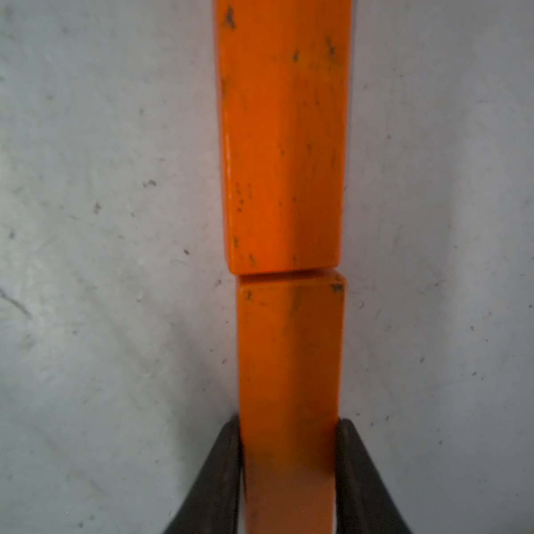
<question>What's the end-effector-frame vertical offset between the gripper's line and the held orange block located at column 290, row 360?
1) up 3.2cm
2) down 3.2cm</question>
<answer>1) up 3.2cm</answer>
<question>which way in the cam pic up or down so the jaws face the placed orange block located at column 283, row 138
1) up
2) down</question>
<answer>1) up</answer>
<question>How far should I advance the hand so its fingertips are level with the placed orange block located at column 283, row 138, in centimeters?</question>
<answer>1.0cm</answer>
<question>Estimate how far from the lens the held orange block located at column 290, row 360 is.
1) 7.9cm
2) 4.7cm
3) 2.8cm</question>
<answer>1) 7.9cm</answer>
